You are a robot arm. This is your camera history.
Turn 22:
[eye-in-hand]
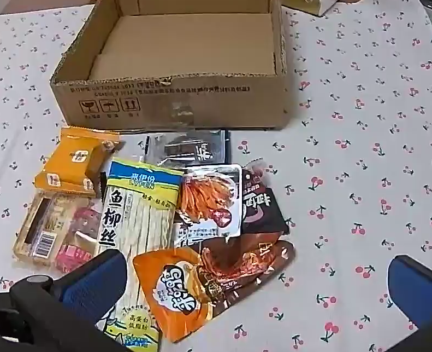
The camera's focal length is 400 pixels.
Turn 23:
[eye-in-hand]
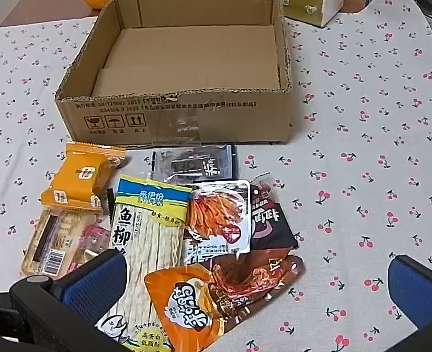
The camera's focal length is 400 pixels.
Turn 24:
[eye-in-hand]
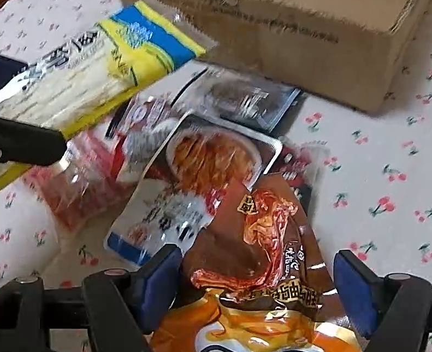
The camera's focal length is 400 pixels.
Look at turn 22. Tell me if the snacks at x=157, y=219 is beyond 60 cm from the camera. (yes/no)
no
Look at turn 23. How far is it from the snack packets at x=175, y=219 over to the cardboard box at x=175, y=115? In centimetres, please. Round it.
around 12 cm
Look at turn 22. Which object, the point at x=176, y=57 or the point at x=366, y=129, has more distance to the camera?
the point at x=176, y=57
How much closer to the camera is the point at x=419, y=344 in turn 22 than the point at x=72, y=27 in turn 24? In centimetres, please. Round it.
37 cm
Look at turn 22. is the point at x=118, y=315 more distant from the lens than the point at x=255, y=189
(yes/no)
no
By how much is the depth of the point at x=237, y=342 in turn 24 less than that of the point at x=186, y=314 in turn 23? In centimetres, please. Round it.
21 cm
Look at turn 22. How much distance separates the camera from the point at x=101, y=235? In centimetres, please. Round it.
around 34 cm
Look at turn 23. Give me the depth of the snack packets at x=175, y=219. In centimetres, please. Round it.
around 36 cm
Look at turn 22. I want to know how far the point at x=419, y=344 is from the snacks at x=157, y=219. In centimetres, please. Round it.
around 30 cm
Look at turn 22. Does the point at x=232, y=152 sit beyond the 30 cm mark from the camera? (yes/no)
yes
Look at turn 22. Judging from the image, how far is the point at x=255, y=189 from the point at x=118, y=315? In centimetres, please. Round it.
around 17 cm
